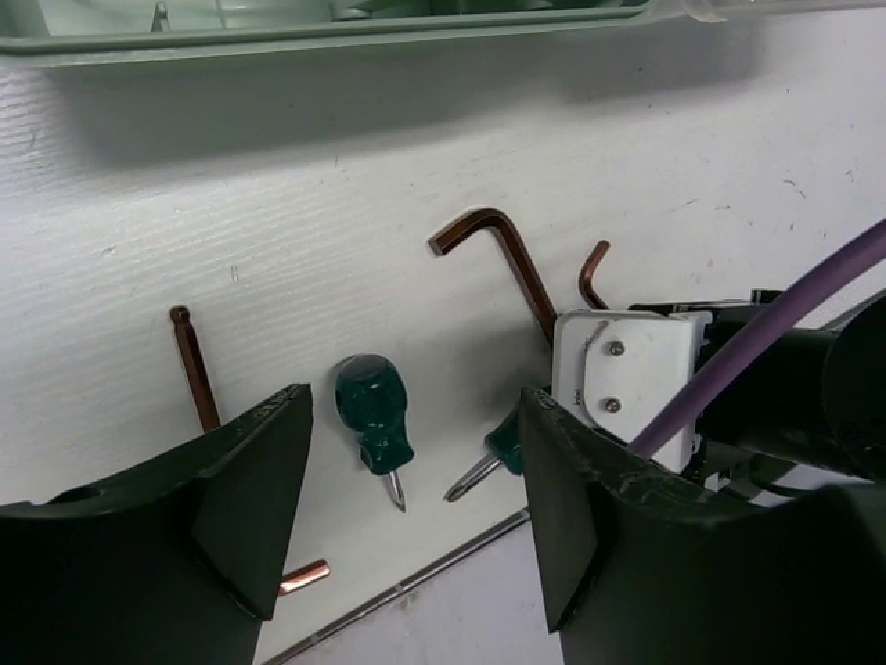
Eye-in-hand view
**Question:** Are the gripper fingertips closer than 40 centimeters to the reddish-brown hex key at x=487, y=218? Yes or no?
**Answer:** Yes

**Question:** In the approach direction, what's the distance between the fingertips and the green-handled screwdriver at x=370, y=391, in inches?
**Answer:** 2 inches

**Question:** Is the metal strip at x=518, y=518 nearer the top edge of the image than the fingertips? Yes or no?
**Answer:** No

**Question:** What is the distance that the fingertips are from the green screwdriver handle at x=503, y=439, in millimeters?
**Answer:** 180 millimeters

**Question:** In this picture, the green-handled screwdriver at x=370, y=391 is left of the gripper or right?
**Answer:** Left

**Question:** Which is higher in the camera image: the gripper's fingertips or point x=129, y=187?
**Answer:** Point x=129, y=187

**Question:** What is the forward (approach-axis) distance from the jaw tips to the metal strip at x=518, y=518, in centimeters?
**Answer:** 5 centimeters

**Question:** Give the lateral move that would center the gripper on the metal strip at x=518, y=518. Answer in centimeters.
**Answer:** 6 centimeters right

